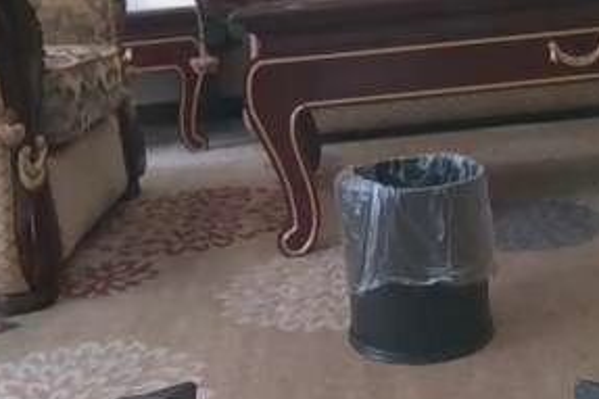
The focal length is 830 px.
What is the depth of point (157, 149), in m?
3.06
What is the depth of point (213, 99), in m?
3.46
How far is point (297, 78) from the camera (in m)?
1.62
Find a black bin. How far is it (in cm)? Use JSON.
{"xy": [414, 214], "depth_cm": 112.8}
